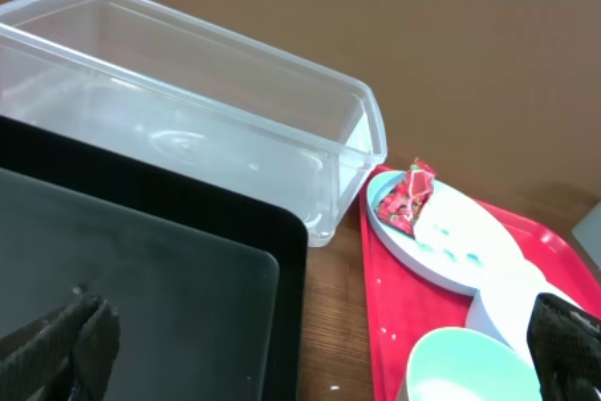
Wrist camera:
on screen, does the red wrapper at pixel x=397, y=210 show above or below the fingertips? In the photo, the red wrapper at pixel x=397, y=210 is above the fingertips.
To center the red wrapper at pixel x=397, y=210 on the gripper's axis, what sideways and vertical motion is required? You'd move 7.8 cm right and 17.4 cm down.
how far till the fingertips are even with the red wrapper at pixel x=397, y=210 Around 31.8 cm to go.
